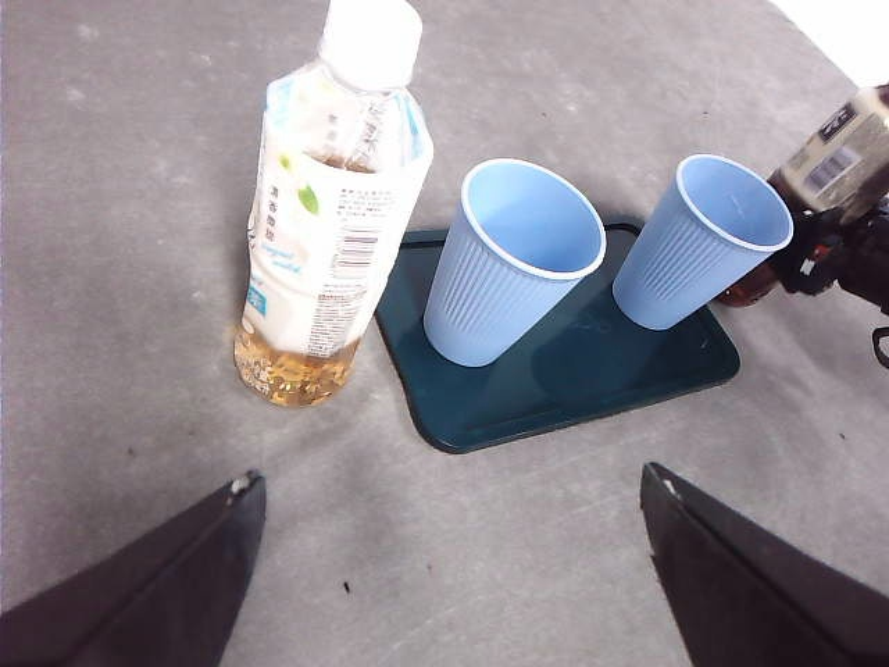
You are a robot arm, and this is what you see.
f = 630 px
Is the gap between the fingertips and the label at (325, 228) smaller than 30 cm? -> yes
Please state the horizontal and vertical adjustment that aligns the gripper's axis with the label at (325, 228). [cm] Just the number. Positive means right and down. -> [-4.8, -2.7]
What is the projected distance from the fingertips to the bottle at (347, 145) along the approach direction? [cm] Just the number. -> 12.2
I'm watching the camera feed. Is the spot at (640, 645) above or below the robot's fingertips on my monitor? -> below
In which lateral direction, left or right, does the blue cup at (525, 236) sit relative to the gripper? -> right
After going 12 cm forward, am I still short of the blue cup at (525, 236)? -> yes
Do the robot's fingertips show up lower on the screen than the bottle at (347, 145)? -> yes
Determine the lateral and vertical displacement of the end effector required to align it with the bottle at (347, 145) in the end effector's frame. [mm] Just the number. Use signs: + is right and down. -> [-38, -56]
